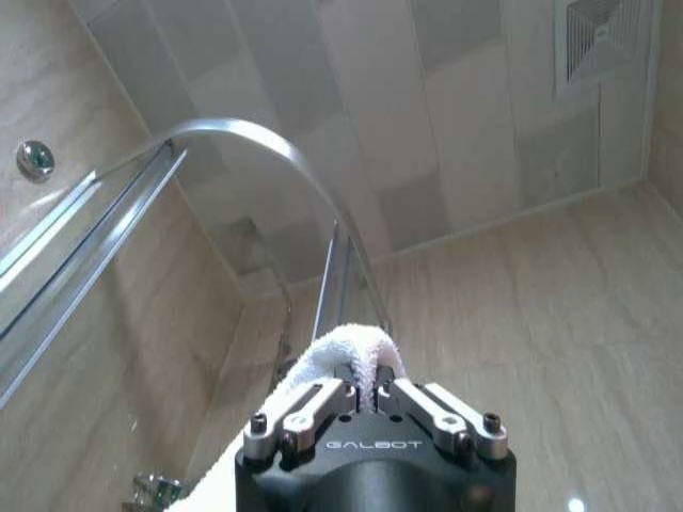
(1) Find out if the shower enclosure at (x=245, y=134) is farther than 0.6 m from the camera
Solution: Yes.
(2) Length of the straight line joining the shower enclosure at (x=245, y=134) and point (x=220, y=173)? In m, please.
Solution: The distance of the shower enclosure at (x=245, y=134) from point (x=220, y=173) is about 0.59 m.
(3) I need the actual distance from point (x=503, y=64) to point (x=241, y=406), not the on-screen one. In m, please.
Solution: The real-world distance between point (x=503, y=64) and point (x=241, y=406) is approximately 1.50 m.
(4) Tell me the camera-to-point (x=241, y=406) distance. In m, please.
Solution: Point (x=241, y=406) has a depth from the camera of 1.55 m.
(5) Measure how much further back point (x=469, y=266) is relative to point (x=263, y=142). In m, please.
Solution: Point (x=469, y=266) is farther from the camera than point (x=263, y=142) by 0.41 m.
